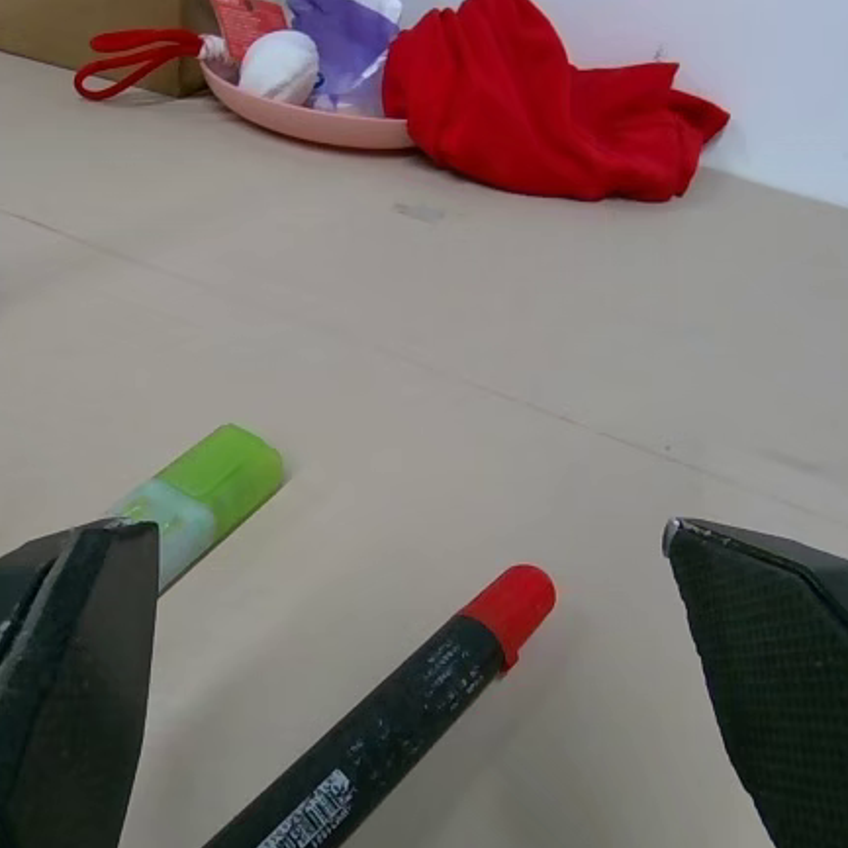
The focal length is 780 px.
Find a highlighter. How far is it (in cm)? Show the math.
Location: (198, 500)
Edge pixels: (171, 462), (229, 535)
Size in the image = sqrt((229 - 171)^2 + (535 - 462)^2) = 93 px
True size: about 2.7 cm
Distance = focal length * true size / size in the image = 780 * 2.7 / 93 = 22.6 cm
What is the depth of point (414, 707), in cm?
15.9
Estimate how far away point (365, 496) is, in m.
0.243
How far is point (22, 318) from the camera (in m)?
0.299
